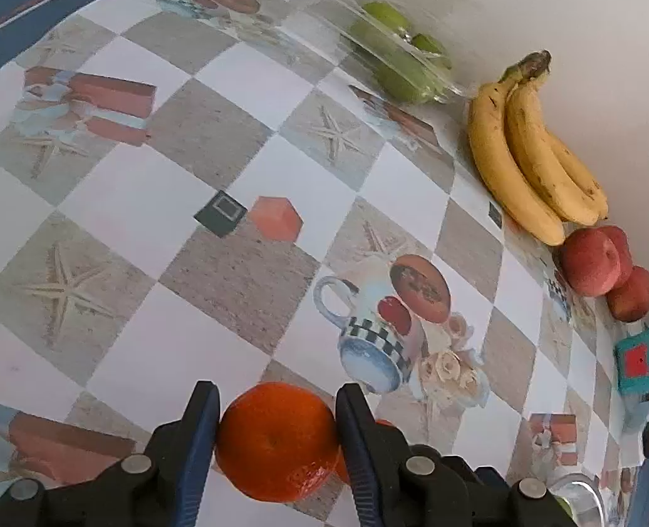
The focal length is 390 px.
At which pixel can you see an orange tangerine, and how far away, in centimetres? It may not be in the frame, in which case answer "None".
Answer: [276, 442], 10.2 cm
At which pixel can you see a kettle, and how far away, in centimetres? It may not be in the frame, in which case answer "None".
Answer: None
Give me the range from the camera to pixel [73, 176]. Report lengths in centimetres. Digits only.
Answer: 16.7
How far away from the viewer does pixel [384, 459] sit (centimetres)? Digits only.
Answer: 8.0
